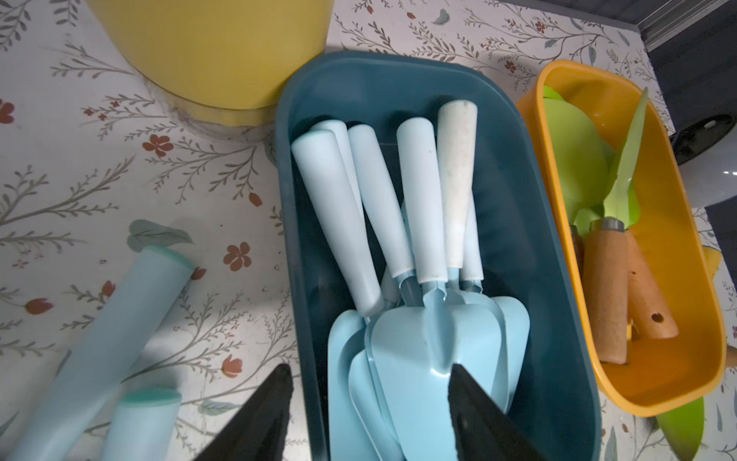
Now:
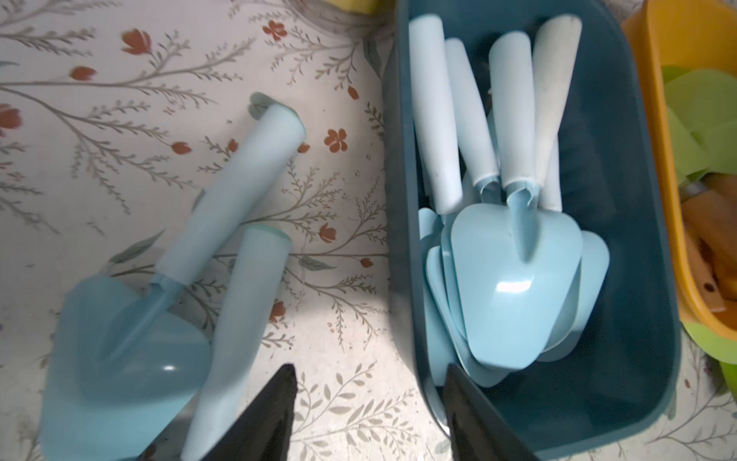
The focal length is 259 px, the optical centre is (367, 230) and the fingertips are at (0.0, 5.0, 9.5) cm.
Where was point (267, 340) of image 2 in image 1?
out of view
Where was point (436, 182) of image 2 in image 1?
[353, 283]
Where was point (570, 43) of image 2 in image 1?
[467, 128]
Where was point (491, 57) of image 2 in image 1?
[399, 141]
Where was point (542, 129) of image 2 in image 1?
[451, 215]
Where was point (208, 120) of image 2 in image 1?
[75, 265]
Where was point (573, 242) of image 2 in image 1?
[491, 335]
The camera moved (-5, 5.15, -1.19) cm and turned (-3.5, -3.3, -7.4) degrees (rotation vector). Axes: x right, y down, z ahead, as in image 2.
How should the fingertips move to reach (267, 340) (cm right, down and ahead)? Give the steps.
Same point in image 1: out of view, so can't triangulate
Estimated depth ≈ 15.0 cm
Right of the camera ≈ -5.8 cm
Down from the camera ≈ 6.0 cm
Offset = (right, down, depth) - fingertips = (-5.8, 6.0, 15.0) - (0.0, 5.0, 9.5) = (-5.8, 1.0, 5.5) cm
Between the fingers? no
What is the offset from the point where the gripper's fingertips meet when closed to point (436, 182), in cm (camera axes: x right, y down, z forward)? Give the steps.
Same point in image 1: (353, 283)
Lens distortion: small
Corrected for the turn = (353, 283) rotated by (3.5, 3.3, 7.4) degrees = (362, 265)
Parallax in y = 265 - 182 = 83 px
Pixels from centre = 265 - 230 = 35 px
Depth = (focal length · move down - pixels from centre · move ahead) / parallax = (259 · 5.15 - 35 · (-1.19)) / 83 = (1333.85 - (-41.65)) / 83 = 1375.5 / 83 = 16.6 cm
Right of the camera ≈ 4.4 cm
Down from the camera ≈ -2.9 cm
Offset = (right, down, depth) - fingertips = (4.4, -2.9, 16.6) - (0.0, 5.0, 9.5) = (4.4, -7.9, 7.1) cm
Between the fingers? no
